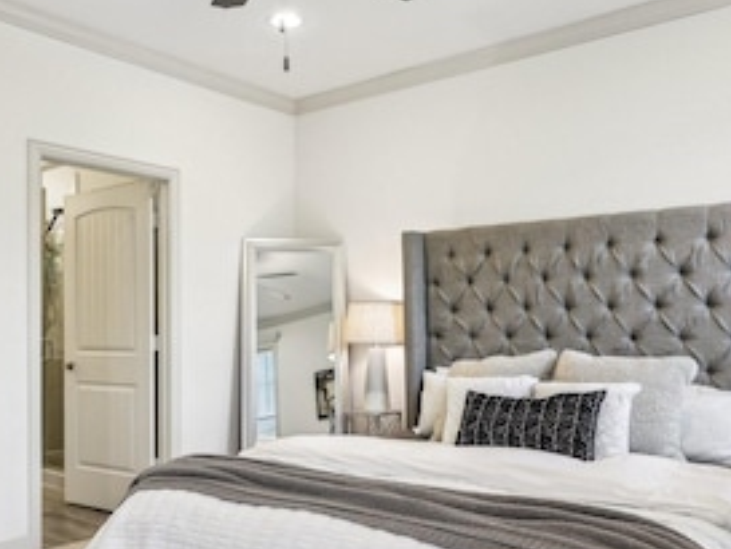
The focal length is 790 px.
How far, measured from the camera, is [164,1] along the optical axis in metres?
3.74

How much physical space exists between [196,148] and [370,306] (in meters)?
1.39

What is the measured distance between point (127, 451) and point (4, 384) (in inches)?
46.2

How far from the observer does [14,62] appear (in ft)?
12.3

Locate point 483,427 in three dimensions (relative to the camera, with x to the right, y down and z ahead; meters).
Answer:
(0.46, 0.62, 3.15)

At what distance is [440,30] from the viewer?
13.8 ft

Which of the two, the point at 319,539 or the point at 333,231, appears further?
the point at 333,231

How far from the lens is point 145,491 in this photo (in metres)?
2.55

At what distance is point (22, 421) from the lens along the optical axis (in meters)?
3.65

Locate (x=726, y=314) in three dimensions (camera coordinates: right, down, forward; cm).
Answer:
(153, 19, 350)

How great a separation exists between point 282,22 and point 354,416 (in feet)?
6.94

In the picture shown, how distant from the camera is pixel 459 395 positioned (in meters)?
3.45

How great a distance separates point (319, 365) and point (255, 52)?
1.86 m

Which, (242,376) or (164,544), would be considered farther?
(242,376)

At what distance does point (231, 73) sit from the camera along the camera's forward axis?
4.78m

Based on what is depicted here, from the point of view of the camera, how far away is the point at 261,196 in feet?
16.7

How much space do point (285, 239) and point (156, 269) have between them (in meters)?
0.87

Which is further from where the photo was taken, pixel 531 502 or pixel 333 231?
pixel 333 231

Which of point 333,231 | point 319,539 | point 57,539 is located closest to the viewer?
point 319,539

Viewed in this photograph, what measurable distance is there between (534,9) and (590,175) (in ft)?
2.76

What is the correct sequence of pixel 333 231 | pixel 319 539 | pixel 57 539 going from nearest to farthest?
pixel 319 539 → pixel 57 539 → pixel 333 231

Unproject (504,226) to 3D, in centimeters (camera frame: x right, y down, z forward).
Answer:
(70, -23, 419)

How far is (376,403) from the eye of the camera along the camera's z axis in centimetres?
450
